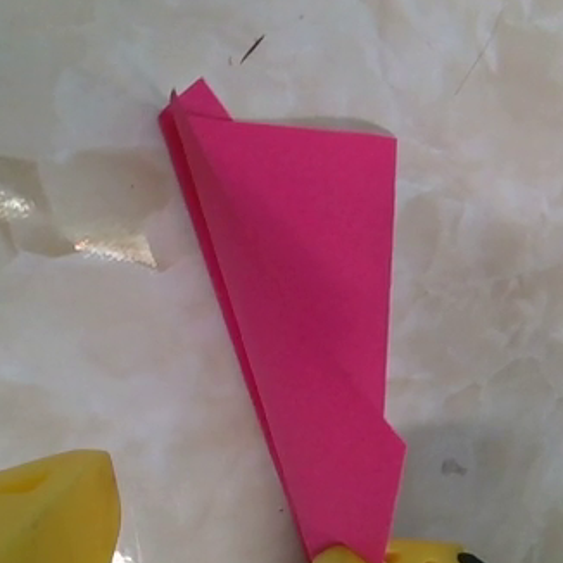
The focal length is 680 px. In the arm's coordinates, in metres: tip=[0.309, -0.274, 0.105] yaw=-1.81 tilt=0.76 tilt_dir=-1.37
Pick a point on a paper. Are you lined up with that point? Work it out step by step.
Paper: pixel (289, 202)
Where the gripper would land if it went straight down: (97, 334)
Error right in the picture ≈ 0.054 m
Error up in the picture ≈ 0.029 m
Picture right, in the arm's axes = (cos(yaw), sin(yaw)) = (cos(-1.81), sin(-1.81)) = (-0.237, -0.972)
Picture up, in the arm's axes = (-sin(yaw), cos(yaw)) = (0.972, -0.237)
Move = error right × picture right + error up × picture up = 0.054 × (-0.237, -0.972) + 0.029 × (0.972, -0.237) = (0.015, -0.059) m
Target = tip + move = (0.309, -0.274) + (0.015, -0.059) = (0.324, -0.333) m
Length of the move = √(0.015² + (-0.059)²) = 0.061 m
Lined up (within 0.02 m)? 0.061 ≥ 0.02, so no
